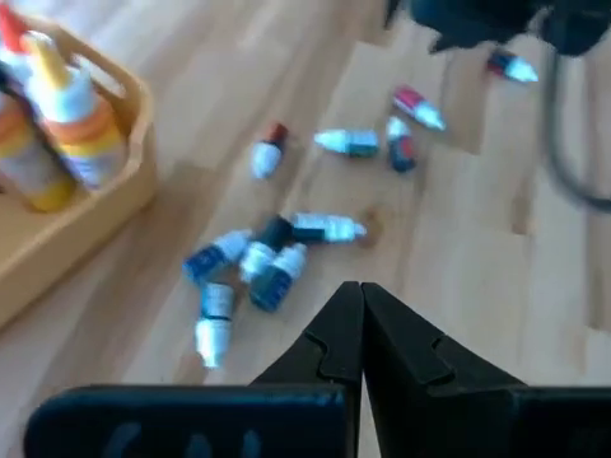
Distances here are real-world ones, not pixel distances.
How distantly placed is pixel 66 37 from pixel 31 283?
0.15 meters

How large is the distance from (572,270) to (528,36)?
0.882 ft

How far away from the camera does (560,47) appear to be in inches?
9.62

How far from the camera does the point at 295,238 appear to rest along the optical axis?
27.7 cm

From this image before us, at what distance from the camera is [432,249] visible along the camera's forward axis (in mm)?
287

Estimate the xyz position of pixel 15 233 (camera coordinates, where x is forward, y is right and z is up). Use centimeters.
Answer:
(27.9, -19.0, -0.3)

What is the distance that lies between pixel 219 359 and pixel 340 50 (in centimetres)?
29.9

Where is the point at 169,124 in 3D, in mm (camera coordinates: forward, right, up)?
(333, -107, 83)

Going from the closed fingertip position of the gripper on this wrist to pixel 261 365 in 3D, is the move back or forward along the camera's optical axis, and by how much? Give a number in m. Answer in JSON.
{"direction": "forward", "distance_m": 0.136}

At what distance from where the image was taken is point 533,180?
32.3cm

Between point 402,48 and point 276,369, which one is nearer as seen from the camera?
point 276,369

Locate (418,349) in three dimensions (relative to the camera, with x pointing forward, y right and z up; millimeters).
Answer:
(68, 19, -20)

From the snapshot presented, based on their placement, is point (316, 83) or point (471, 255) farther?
point (316, 83)

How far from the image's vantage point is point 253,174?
0.31 metres

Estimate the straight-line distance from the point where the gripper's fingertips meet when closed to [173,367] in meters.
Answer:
0.17

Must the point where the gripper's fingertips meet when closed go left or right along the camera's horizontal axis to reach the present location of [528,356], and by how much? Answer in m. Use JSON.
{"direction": "right", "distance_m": 0.126}

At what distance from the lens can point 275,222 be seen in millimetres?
273

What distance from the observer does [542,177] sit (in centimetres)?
32.5

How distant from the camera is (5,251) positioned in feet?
0.89

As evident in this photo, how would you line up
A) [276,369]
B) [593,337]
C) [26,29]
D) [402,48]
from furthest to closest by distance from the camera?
[402,48]
[593,337]
[26,29]
[276,369]

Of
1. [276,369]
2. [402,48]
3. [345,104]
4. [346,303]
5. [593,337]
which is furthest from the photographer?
[402,48]

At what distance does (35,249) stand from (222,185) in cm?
12.4

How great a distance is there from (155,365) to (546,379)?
236 millimetres

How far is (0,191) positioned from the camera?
0.955 ft

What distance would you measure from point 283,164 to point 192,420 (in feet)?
0.95

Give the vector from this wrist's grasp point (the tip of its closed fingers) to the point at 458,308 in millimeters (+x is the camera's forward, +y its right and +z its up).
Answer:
(158, 85, -33)

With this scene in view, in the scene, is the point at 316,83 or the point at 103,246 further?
the point at 316,83
